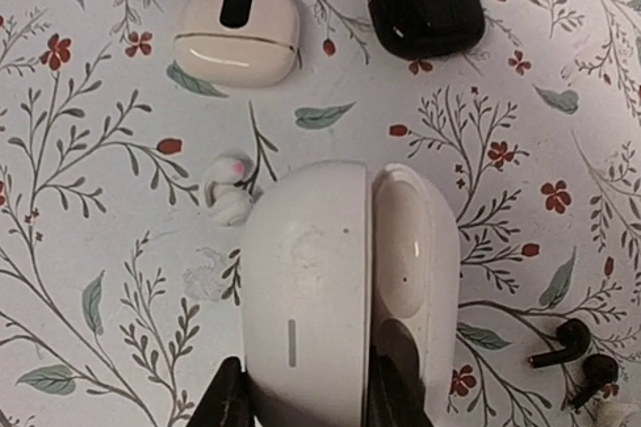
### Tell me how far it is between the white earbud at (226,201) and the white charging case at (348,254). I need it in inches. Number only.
4.0

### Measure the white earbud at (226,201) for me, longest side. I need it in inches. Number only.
1.1

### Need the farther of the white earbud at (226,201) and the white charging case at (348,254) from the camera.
white earbud

